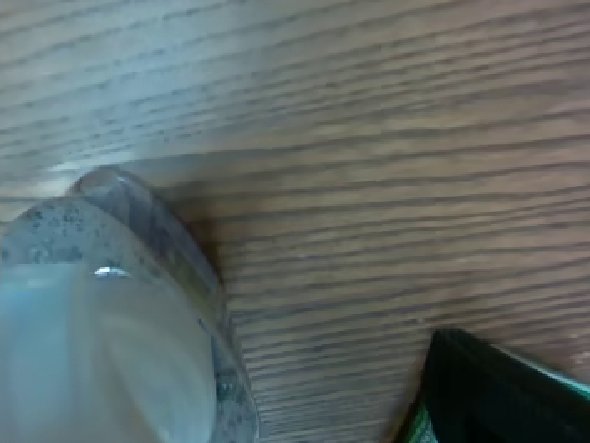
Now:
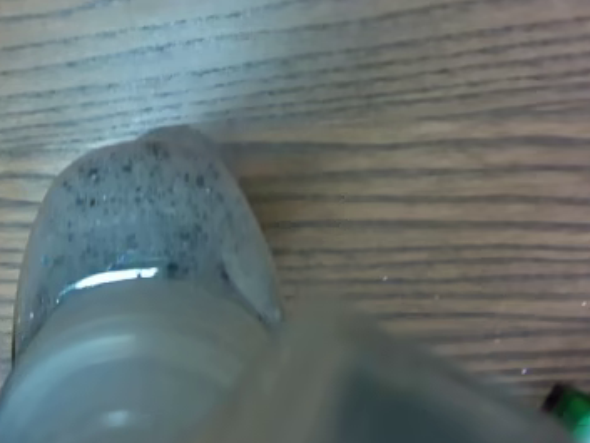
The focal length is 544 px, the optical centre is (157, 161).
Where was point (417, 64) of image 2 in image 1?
[309, 80]
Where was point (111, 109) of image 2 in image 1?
[65, 138]
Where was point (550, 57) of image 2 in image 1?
[413, 66]
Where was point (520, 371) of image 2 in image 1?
[417, 321]
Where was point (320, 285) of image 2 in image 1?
[250, 267]
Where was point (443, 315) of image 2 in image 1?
[352, 282]
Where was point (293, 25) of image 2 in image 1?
[207, 57]
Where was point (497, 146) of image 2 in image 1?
[379, 140]
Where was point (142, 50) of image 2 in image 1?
[87, 88]
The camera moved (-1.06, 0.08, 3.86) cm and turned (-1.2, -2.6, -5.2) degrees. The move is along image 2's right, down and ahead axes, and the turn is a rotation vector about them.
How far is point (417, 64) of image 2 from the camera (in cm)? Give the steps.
In image 1: (309, 80)
Lens distortion: small
With the camera's turn undone = (309, 80) rotated by (1.2, 2.6, 5.2) degrees = (344, 83)
Shift in x = 344 − 417 = -73 px
Pixels from centre = 344 − 157 = 187 px
Depth = (focal length × move right − pixels from centre × move ahead) ÷ shift = (544 × (-1.06) − 187 × 3.86) ÷ (-73) = (-576.64 − 721.82) ÷ (-73) = -1298.46 ÷ (-73) = 17.8 cm
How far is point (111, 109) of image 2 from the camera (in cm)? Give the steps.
In image 1: (65, 138)
Lens distortion: small
With the camera's turn undone = (65, 138) rotated by (1.2, 2.6, 5.2) degrees = (93, 120)
Shift in x = 93 − 111 = -18 px
Pixels from centre = 93 − 157 = -64 px
Depth = (focal length × move right − pixels from centre × move ahead) ÷ shift = (544 × (-1.06) − (-64) × 3.86) ÷ (-18) = (-576.64 − (-247.04)) ÷ (-18) = -329.6 ÷ (-18) = 18.3 cm
